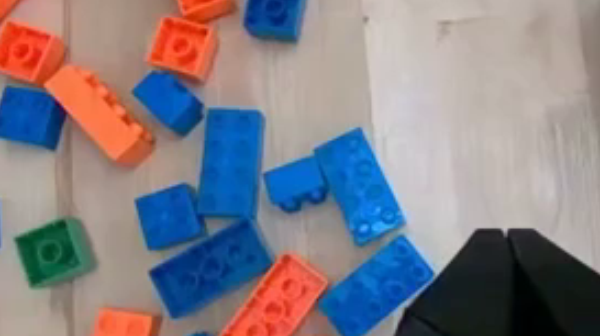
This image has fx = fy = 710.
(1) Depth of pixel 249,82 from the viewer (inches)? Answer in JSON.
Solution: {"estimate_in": 18.4}
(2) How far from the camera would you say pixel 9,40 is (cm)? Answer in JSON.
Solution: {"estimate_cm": 47.2}
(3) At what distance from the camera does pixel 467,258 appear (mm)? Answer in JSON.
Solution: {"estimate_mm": 89}
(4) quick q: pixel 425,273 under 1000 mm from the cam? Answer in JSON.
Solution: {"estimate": true}
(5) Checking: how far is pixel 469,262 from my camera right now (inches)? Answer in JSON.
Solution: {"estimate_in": 3.5}
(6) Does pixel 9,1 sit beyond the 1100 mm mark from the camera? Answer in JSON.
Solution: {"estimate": false}
